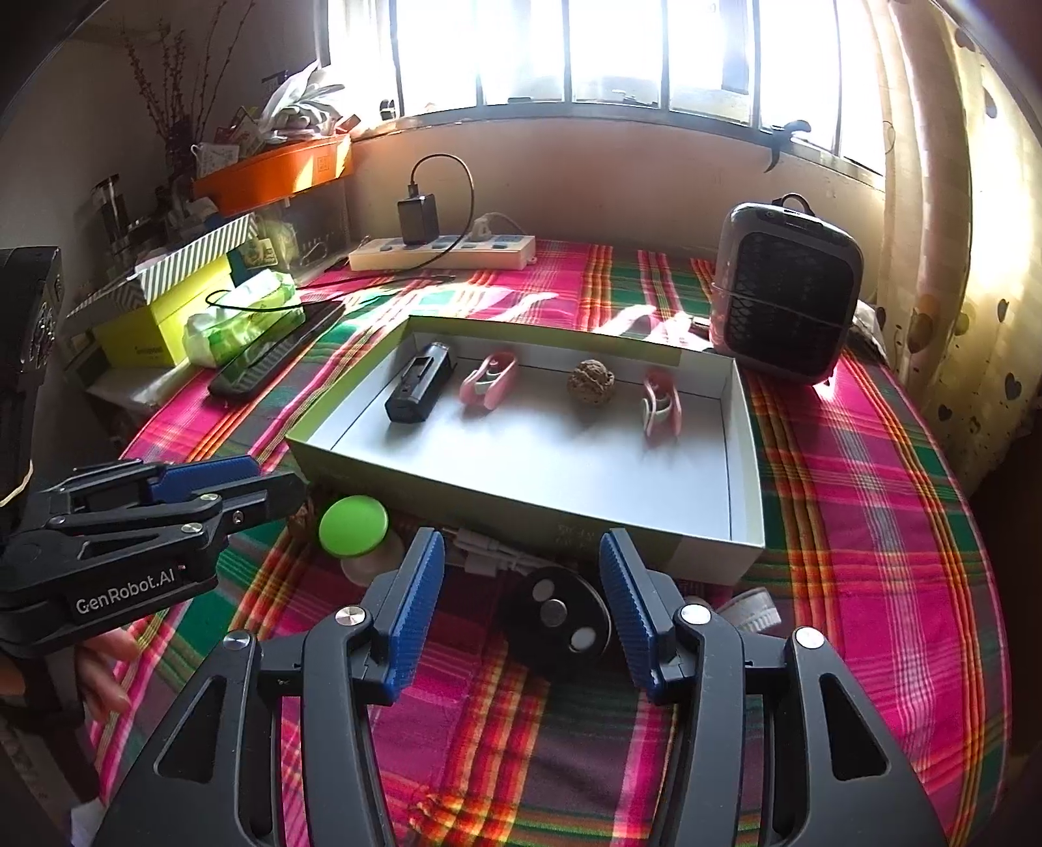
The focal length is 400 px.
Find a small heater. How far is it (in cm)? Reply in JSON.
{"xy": [787, 283], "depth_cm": 22.2}
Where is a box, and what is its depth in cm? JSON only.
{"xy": [544, 472], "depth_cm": 21.6}
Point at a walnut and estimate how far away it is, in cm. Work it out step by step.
Pixel: (591, 384)
Opposite edges: (575, 367), (608, 400)
Apparent size = √((608 - 575)² + (400 - 367)²) = 47 px
Real size ≈ 2.8 cm
Distance from the camera = focal length · real size / apparent size = 400 · 2.8 / 47 = 23.8 cm
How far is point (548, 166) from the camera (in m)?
0.493
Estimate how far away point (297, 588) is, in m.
0.168
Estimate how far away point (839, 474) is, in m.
0.201
